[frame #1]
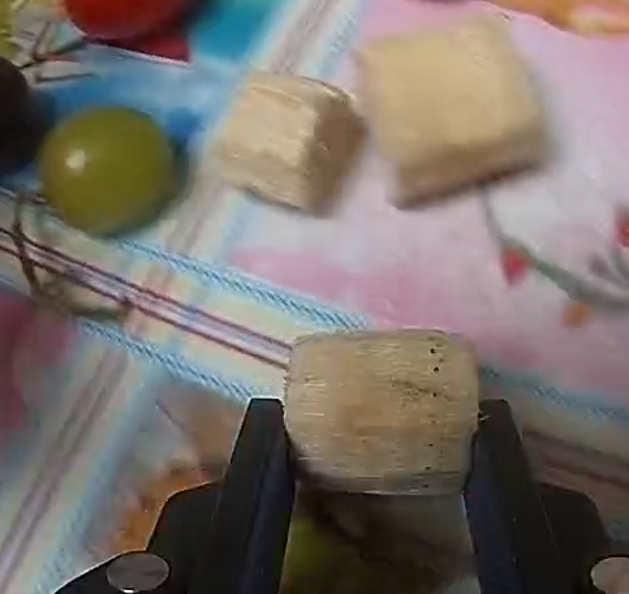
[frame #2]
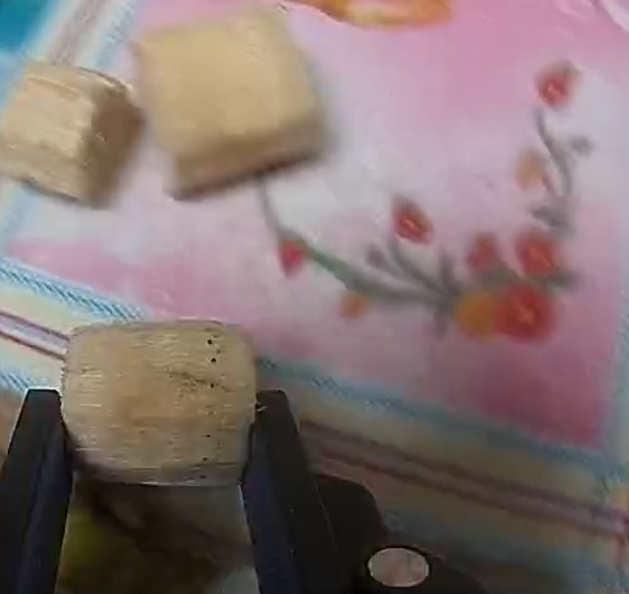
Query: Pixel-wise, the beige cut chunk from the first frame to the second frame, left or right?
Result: left
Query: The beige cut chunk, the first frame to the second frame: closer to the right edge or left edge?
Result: left edge
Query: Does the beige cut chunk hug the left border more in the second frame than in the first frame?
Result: yes
